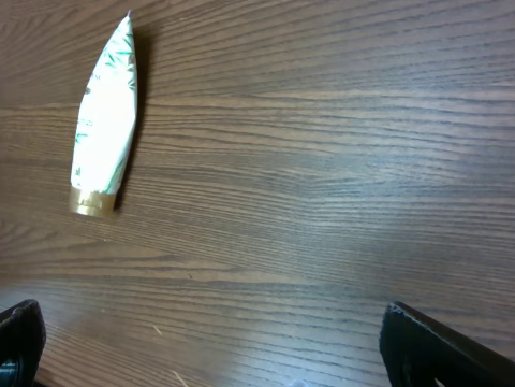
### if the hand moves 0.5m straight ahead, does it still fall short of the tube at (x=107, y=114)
No.

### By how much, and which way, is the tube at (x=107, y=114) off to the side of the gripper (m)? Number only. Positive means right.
-0.108

